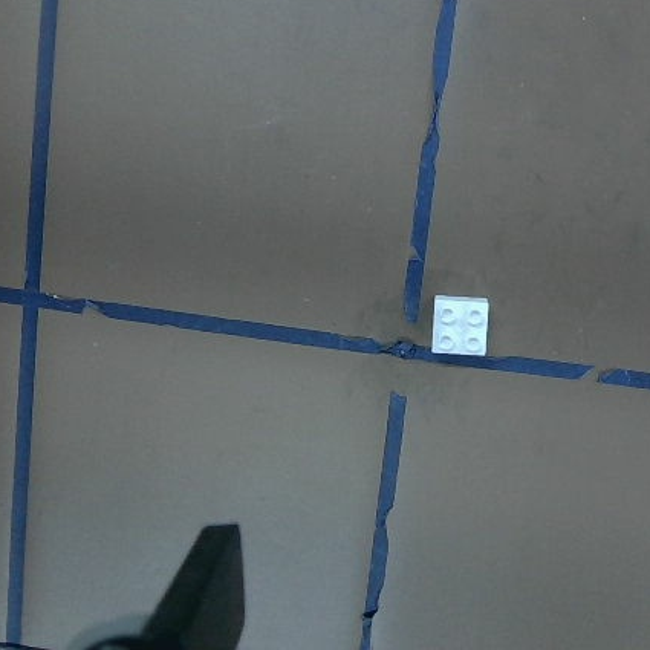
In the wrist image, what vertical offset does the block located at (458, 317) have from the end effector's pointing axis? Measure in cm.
up by 0.9 cm
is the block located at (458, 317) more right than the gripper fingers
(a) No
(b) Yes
b
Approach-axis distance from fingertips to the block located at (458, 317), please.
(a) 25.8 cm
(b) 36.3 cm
a
